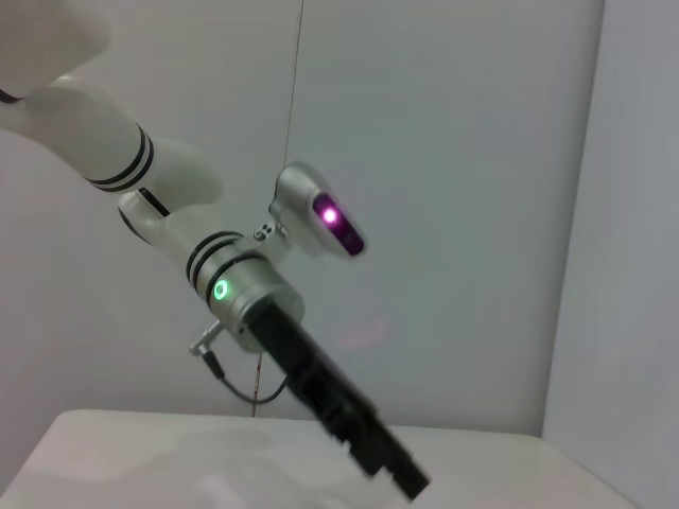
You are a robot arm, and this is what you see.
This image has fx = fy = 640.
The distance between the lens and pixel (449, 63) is 77.7 centimeters.
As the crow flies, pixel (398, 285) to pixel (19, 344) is 45.3 centimeters.
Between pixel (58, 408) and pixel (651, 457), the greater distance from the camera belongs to pixel (58, 408).
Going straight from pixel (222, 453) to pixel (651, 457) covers 42.9 centimeters.
